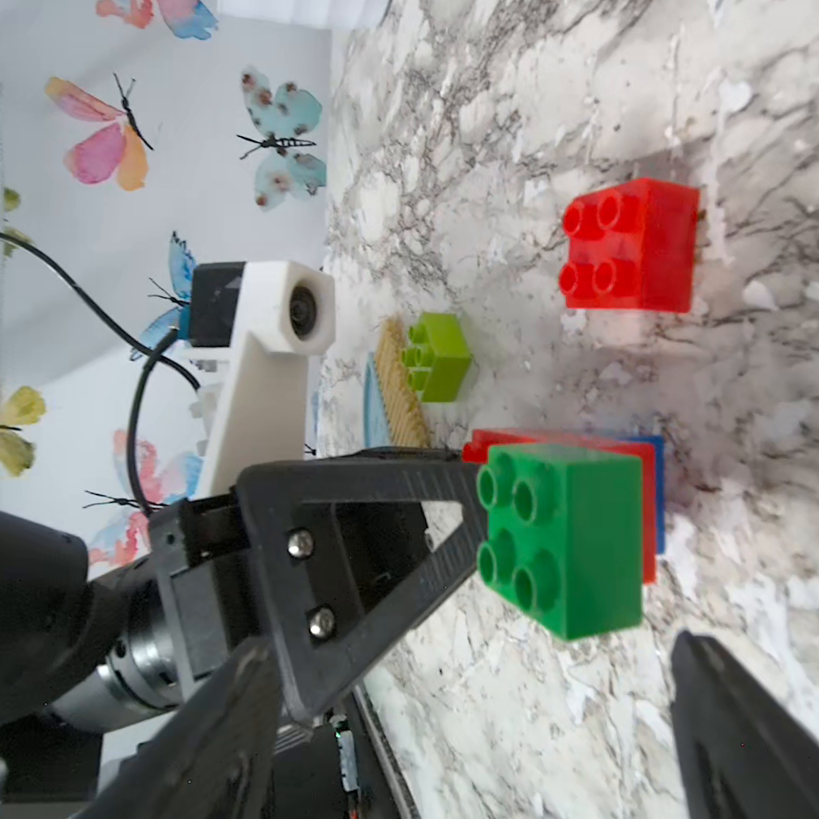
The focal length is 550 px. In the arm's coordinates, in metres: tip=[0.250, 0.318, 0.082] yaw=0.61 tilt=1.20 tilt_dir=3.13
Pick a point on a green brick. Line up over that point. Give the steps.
Green brick: pixel (558, 559)
Going straight down, the gripper lands at: (762, 613)
Offset right in the image ≈ 0.000 m
Offset up in the image ≈ 0.016 m
Image right, in the arm's axes = (cos(yaw), sin(yaw)) = (cos(0.61), sin(0.61)) = (0.820, 0.573)
Image up, in the arm's axes = (-sin(yaw), cos(yaw)) = (-0.573, 0.820)
Move = offset right × image right + offset up × image up = 0.000 × (0.820, 0.573) + 0.016 × (-0.573, 0.820) = (-0.009, 0.013) m
New position = tip + move = (0.250, 0.318) + (-0.009, 0.013) = (0.241, 0.331) m
Distance to move = √((-0.009)² + 0.013²) = 0.016 m
Lined up already (within 0.02 m)? 0.016 < 0.02, so yes
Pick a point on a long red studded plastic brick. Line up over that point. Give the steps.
Long red studded plastic brick: pixel (628, 225)
Going straight down, the gripper lands at: (762, 613)
Offset right in the image ≈ -0.017 m
Offset up in the image ≈ 0.089 m
Image right, in the arm's axes = (cos(yaw), sin(yaw)) = (cos(0.61), sin(0.61)) = (0.820, 0.573)
Image up, in the arm's axes = (-sin(yaw), cos(yaw)) = (-0.573, 0.820)
Move = offset right × image right + offset up × image up = -0.017 × (0.820, 0.573) + 0.089 × (-0.573, 0.820) = (-0.065, 0.063) m
New position = tip + move = (0.250, 0.318) + (-0.065, 0.063) = (0.185, 0.381) m
Distance to move = √((-0.065)² + 0.063²) = 0.091 m
Lined up already (within 0.02 m)? 0.091 ≥ 0.02, so no
